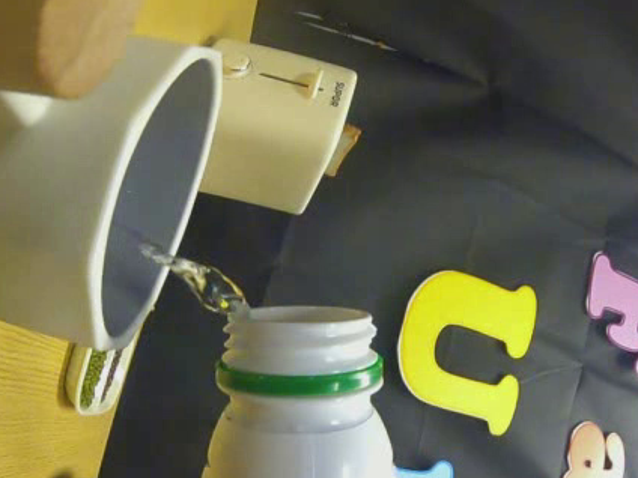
What distance separates the spot at pixel (x=446, y=421) from the camera? Answer in a sentence. -> Its depth is about 89.7 cm.
How far does the camera sit from the spot at pixel (x=437, y=378)? Tell me briefly. -> Approximately 92.6 cm.
Quick sanity check: the spot at pixel (x=157, y=408) more than 100 cm out from the camera? -> no
Of the spot at pixel (x=119, y=274) and the spot at pixel (x=602, y=335), which sits deeper in the scene? Answer in a sentence. -> It's the spot at pixel (x=602, y=335).
Measure the spot at pixel (x=446, y=421) to the spot at pixel (x=602, y=335), straight line. Tell me briefly. -> Approximately 53.5 cm.
Say the depth of the spot at pixel (x=437, y=453). Answer in a sentence. -> Its depth is about 86.7 cm.
What's the as-the-crow-flies distance from the spot at pixel (x=119, y=274) to the spot at pixel (x=437, y=378)? Answer in a sentence. -> That's roughly 88.7 cm.
What's the camera's distance to the spot at pixel (x=542, y=196)? Tell me briefly. -> About 114.5 cm.
